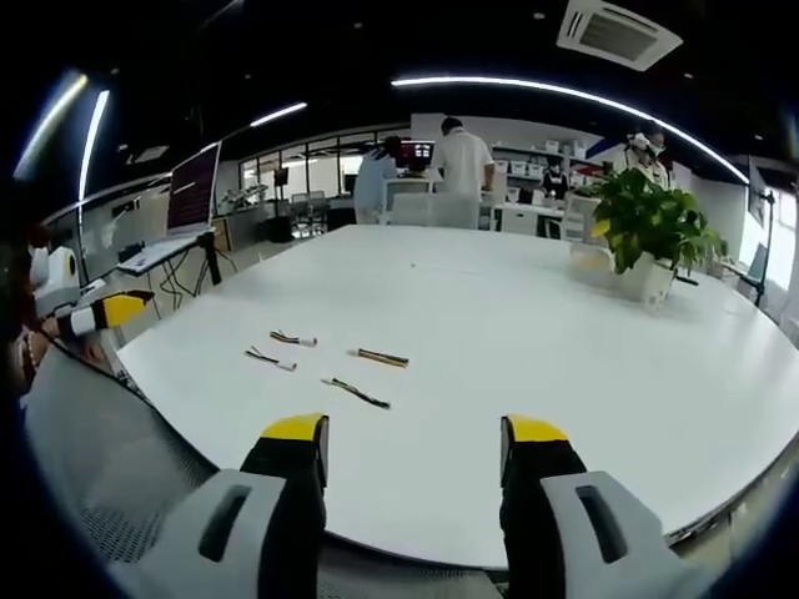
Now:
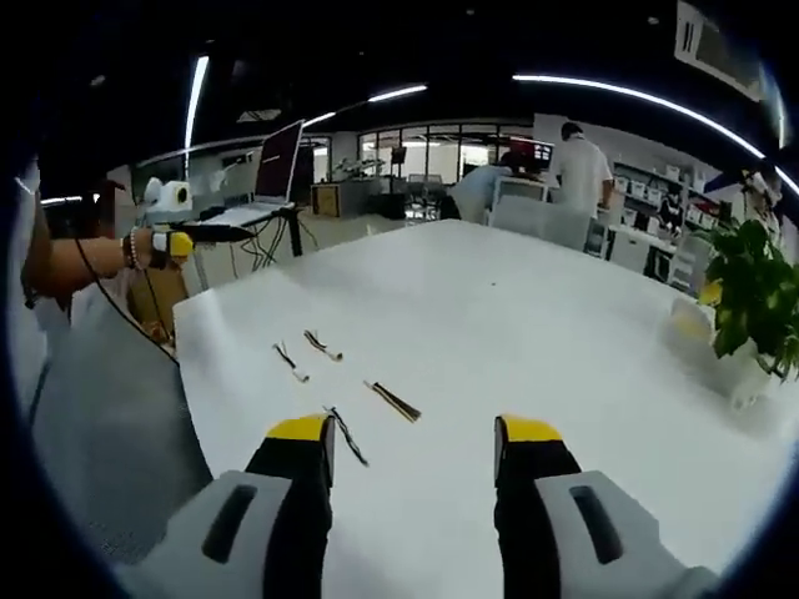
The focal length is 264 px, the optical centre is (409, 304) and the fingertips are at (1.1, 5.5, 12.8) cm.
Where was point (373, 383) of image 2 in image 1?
[357, 349]
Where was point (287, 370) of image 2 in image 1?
[270, 366]
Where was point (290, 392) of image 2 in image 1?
[281, 381]
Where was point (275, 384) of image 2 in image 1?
[263, 380]
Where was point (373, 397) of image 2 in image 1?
[362, 360]
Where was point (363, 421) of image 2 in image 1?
[364, 379]
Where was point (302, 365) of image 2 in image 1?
[284, 357]
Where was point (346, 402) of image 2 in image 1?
[340, 371]
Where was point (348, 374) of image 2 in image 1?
[330, 351]
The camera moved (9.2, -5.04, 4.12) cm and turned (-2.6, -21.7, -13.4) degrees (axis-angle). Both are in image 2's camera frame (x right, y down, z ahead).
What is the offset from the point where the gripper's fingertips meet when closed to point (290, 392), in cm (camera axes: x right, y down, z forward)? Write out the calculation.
Match in image 1: (281, 381)
Lens distortion: large, but it has little effect on this depth
Corrected for the turn = (281, 381) rotated by (2.6, 21.7, 13.4) degrees = (379, 344)
Parallax in x = 379 - 290 = 89 px
Pixels from centre = 379 - 409 = -30 px
Depth = (focal length · move right - pixels from centre · move ahead) / parallax = (264 · 9.2 - (-30) · 4.12) / 89 = (2428.8 - (-123.6)) / 89 = 2552.4 / 89 = 28.7 cm
Right of the camera ≈ -14.5 cm
Down from the camera ≈ 10.7 cm
Offset = (right, down, depth) - fingertips = (-14.5, 10.7, 28.7) - (1.1, 5.5, 12.8) = (-15.6, 5.2, 15.9) cm
Between the fingers? no
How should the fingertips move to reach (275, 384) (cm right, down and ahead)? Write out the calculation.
Match in image 1: (263, 380)
Lens distortion: large, but it has little effect on this depth
Corrected for the turn = (263, 380) rotated by (2.6, 21.7, 13.4) degrees = (365, 338)
Parallax in x = 365 - 275 = 90 px
Pixels from centre = 365 - 409 = -44 px
Depth = (focal length · move right - pixels from centre · move ahead) / parallax = (264 · 9.2 - (-44) · 4.12) / 90 = (2428.8 - (-181.28)) / 90 = 2610.08 / 90 = 29.0 cm
Right of the camera ≈ -16.8 cm
Down from the camera ≈ 10.1 cm
Offset = (right, down, depth) - fingertips = (-16.8, 10.1, 29.0) - (1.1, 5.5, 12.8) = (-17.9, 4.6, 16.2) cm
Between the fingers? no
